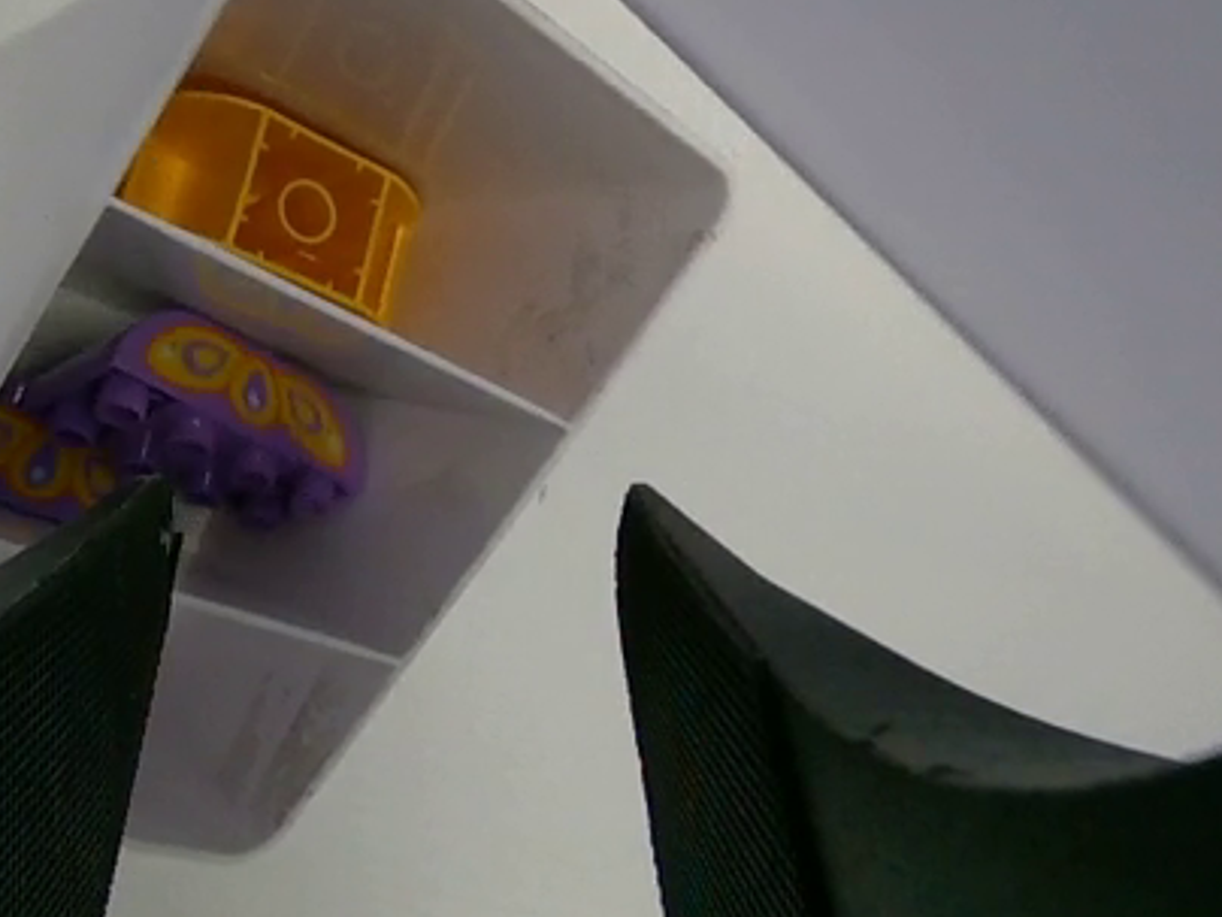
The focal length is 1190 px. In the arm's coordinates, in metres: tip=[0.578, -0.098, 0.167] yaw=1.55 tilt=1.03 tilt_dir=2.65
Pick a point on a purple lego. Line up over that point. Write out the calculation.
Purple lego: at (176, 397)
Where the gripper would land: (114, 445)
Gap right in the image ≈ 0.009 m
Gap up in the image ≈ 0.009 m
Image right, in the arm's axes = (cos(yaw), sin(yaw)) = (cos(1.55), sin(1.55)) = (0.021, 1.000)
Image up, in the arm's axes = (-sin(yaw), cos(yaw)) = (-1.000, 0.021)
Move = gap right × image right + gap up × image up = 0.009 × (0.021, 1.000) + 0.009 × (-1.000, 0.021) = (-0.009, 0.009) m
Goal = tip + move = (0.578, -0.098) + (-0.009, 0.009) = (0.569, -0.089) m
Length of the move = √((-0.009)² + 0.009²) = 0.013 m
Already lined up (within 0.02 m)? 0.013 < 0.02, so yes
